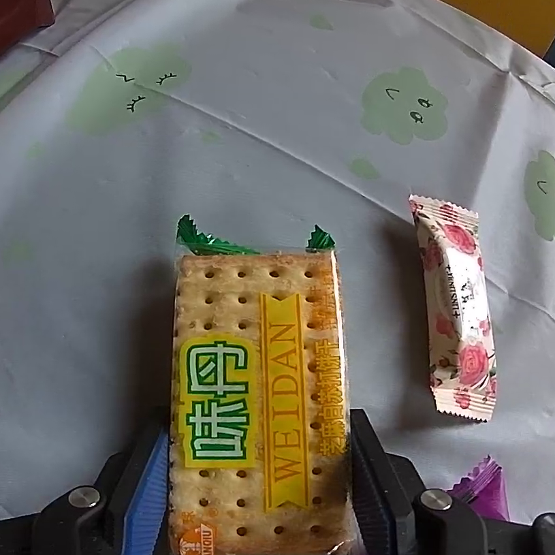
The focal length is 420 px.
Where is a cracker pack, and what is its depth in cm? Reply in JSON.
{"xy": [255, 376], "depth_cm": 10.7}
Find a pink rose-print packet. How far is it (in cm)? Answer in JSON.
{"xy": [456, 308], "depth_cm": 12.7}
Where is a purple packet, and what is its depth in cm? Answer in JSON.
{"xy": [485, 485], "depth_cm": 10.3}
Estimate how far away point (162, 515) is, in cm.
9.2
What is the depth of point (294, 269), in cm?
11.9
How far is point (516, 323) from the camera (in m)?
0.143
